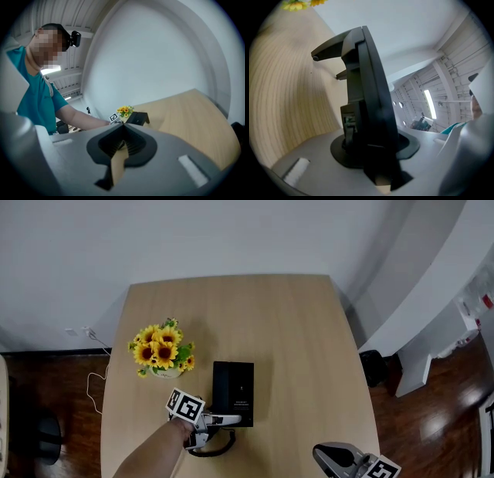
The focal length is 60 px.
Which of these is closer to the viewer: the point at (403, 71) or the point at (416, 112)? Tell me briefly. Looks like the point at (403, 71).
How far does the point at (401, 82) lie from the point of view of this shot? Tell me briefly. I'd say 2.70 m.
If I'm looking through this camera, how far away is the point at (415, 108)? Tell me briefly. The point at (415, 108) sits about 3.13 m away.
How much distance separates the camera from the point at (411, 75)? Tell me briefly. Around 1.98 m.
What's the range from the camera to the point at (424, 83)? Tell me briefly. Around 1.78 m.
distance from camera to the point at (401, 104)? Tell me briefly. 4.01 m, roughly.
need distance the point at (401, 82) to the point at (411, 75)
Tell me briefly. 0.74 m
